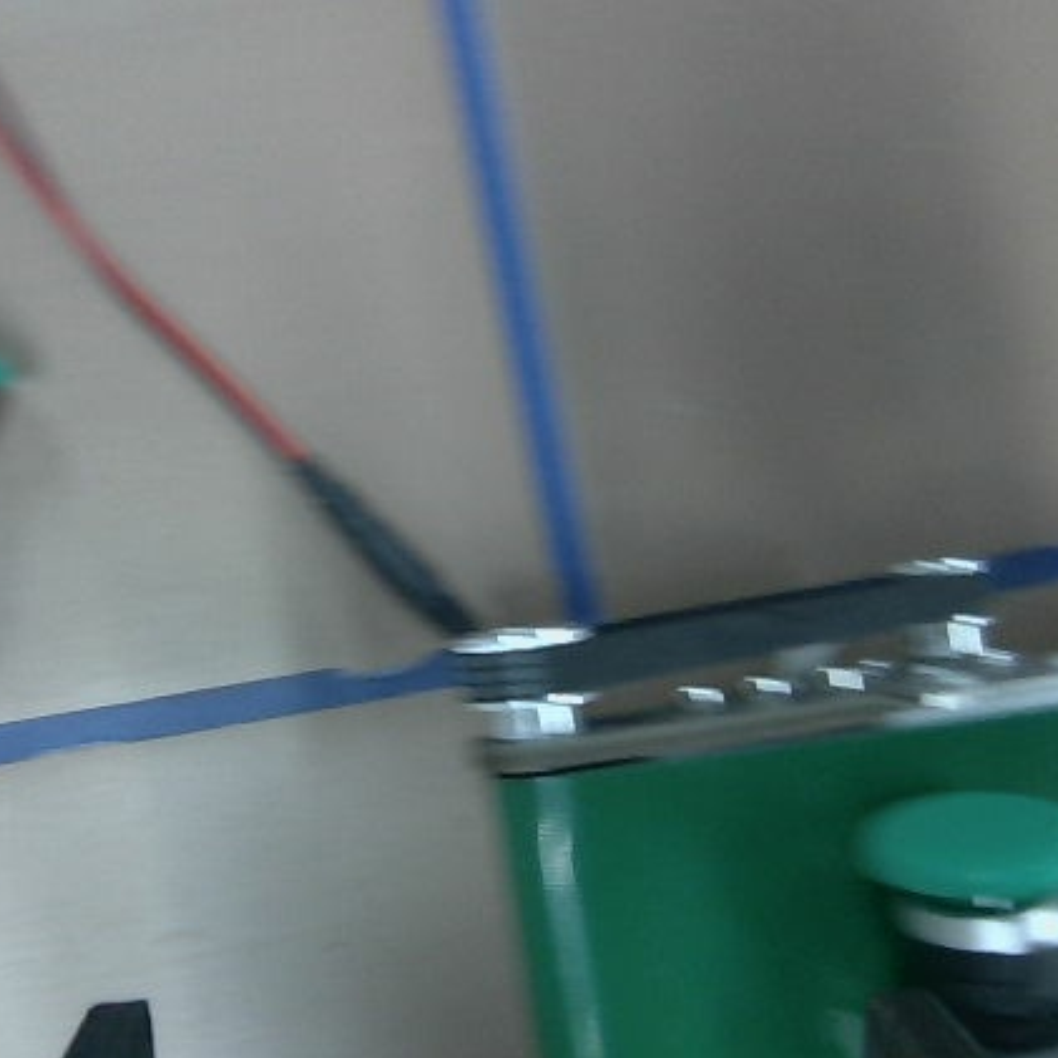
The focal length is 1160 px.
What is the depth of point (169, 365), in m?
0.291
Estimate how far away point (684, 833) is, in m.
0.226
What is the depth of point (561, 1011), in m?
0.229
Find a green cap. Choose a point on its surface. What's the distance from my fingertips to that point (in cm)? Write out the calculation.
Where the fingertips would meet: pixel (499, 1022), depth ≈ 16.0 cm
Green cap: pixel (1014, 850), depth ≈ 22.5 cm
Ahead = object depth - fingertip depth = 22.5 - 16.0 = 6.5 cm
Right of the fingertips ≈ 10.4 cm
Down from the fingertips ≈ -1.0 cm
Total distance = sqrt(ahead^2 + right^2 + down^2) = sqrt(6.5^2 + 10.4^2 + (-1.0)^2) = 12.3 cm
